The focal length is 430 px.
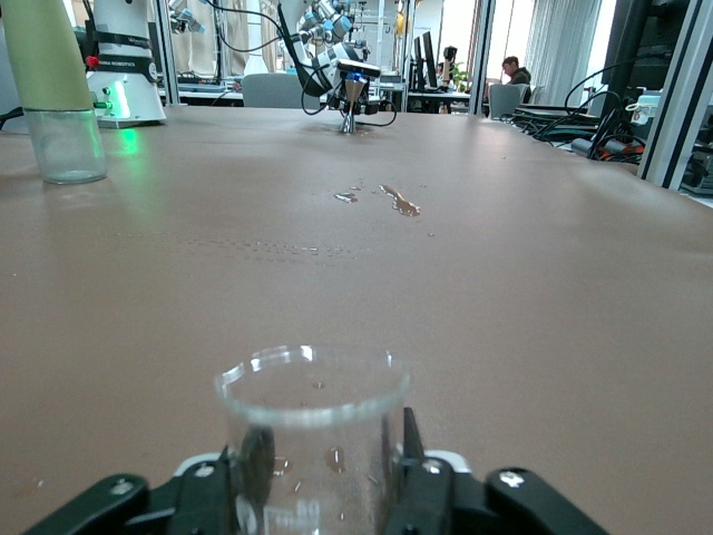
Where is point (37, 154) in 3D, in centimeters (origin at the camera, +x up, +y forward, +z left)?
(13.8, 51.4, 38.7)

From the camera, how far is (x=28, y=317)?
0.252m

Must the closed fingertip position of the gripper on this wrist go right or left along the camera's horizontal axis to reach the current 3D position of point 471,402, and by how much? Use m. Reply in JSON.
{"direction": "right", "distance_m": 0.063}

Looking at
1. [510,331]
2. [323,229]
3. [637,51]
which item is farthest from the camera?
[637,51]

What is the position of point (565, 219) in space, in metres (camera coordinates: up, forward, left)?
(0.054, 0.460, -0.221)

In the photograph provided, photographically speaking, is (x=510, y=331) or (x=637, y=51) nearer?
(x=510, y=331)

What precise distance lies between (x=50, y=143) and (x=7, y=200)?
0.090m

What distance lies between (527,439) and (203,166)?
0.596 metres

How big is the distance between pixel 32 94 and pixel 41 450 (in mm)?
468

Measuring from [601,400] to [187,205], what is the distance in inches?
16.43

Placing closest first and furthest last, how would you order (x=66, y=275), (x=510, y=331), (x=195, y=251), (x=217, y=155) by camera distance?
(x=510, y=331)
(x=66, y=275)
(x=195, y=251)
(x=217, y=155)

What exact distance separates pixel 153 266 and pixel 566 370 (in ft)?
0.933

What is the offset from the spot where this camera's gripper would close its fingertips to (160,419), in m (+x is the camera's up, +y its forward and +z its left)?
(-0.005, 0.020, 0.074)

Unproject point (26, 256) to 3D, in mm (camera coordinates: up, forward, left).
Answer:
(9, 328, 256)

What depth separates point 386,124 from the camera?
125.3cm

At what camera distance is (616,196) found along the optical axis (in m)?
0.555

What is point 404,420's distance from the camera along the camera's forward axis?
0.474 ft

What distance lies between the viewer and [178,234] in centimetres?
38.2

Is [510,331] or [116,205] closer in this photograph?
[510,331]

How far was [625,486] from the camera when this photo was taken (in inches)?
6.37

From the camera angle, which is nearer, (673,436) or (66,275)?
(673,436)

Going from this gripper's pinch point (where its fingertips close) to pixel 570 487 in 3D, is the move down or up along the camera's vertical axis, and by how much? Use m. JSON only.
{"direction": "down", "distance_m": 0.022}

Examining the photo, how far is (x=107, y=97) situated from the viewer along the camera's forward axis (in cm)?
96.4

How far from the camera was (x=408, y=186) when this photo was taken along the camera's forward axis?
0.570 meters

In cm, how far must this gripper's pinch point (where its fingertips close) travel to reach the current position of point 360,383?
3.8

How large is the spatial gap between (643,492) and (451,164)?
0.629 m

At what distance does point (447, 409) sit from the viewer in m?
0.196
